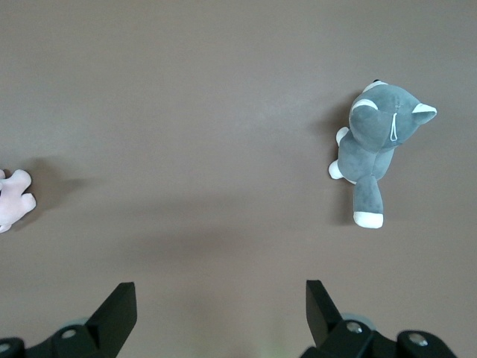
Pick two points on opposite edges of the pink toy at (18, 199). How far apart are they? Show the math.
Real span ≈ 10.7 cm
Endpoints: (18, 170), (18, 219)
Apparent span = 219 − 170 = 49 px
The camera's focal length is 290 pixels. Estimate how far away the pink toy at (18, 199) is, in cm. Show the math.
Distance = focal length × real span / apparent span = 290 × 10.7 / 49 = 63.3 cm
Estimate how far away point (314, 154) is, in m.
0.63
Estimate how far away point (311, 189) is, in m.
0.64
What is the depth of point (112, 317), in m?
0.12
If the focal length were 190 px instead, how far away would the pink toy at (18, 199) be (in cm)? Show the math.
Distance = focal length × real span / apparent span = 190 × 10.7 / 49 = 41.5 cm
